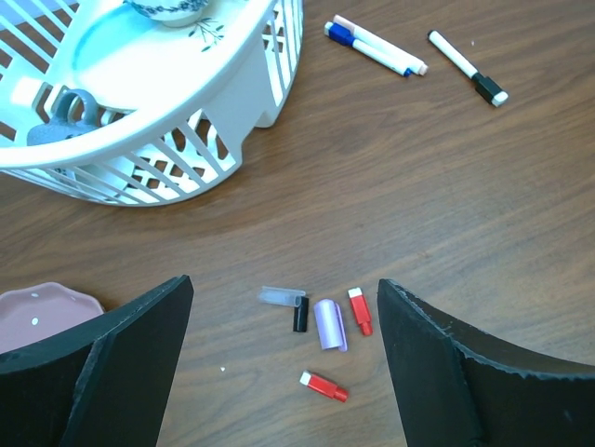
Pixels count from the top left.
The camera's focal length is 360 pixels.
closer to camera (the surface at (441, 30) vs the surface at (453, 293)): surface at (453, 293)
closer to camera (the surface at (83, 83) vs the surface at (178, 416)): surface at (178, 416)
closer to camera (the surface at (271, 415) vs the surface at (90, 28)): surface at (271, 415)
